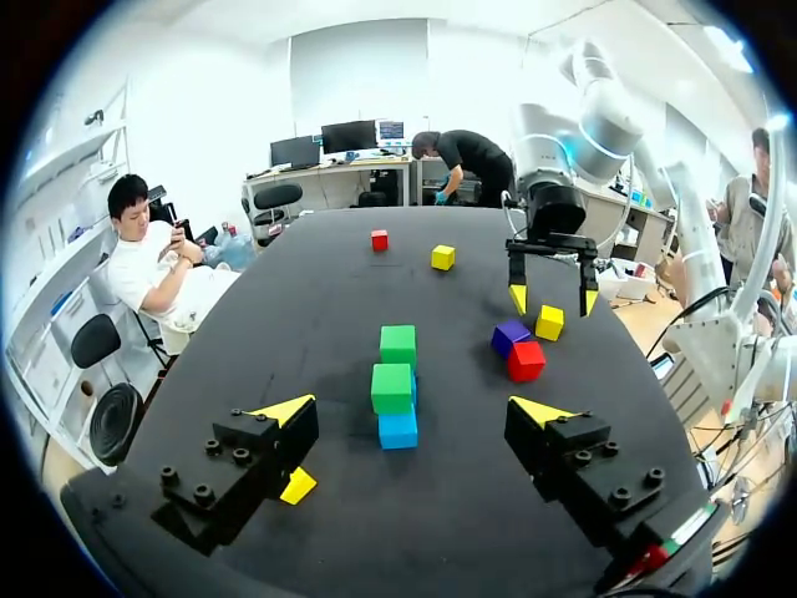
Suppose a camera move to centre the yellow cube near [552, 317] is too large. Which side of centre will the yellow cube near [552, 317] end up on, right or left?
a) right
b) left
b) left
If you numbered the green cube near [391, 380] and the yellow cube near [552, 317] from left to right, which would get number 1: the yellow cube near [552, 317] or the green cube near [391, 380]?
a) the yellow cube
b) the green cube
b) the green cube
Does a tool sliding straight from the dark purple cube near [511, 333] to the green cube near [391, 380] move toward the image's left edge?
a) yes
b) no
a) yes
